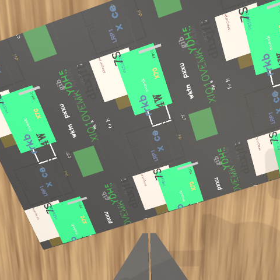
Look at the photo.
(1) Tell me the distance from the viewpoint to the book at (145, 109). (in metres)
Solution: I'd say 0.203 m.
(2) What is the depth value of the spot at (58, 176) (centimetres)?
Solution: I'd estimate 21.7 cm.
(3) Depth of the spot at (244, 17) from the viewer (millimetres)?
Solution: Its depth is about 187 mm.
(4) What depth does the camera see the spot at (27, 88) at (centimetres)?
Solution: About 20.2 cm from the camera.
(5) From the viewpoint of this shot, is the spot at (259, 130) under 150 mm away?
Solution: no
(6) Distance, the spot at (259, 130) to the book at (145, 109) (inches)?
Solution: I'd say 3.0 in.
